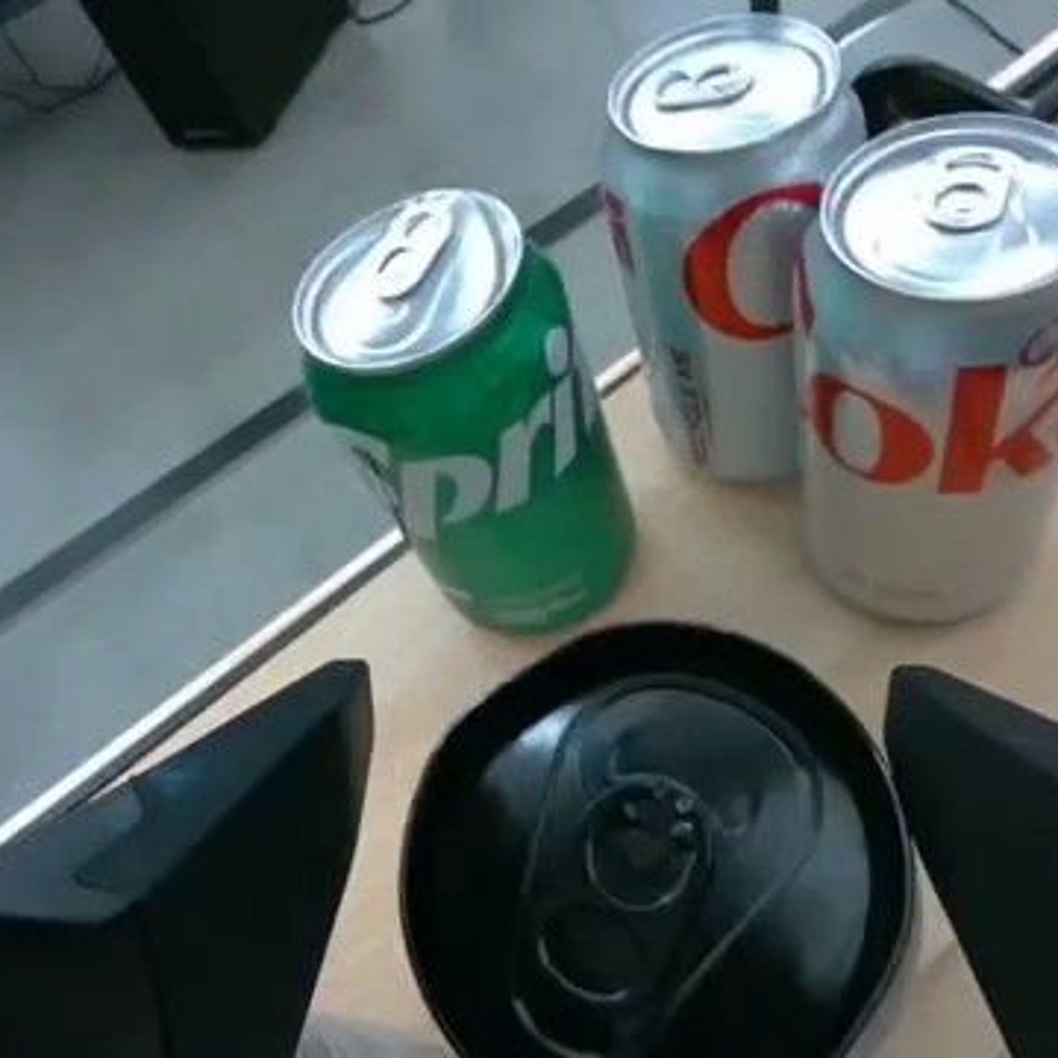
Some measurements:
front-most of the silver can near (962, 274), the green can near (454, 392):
silver can
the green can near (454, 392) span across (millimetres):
59
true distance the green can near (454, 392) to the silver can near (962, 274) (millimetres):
102
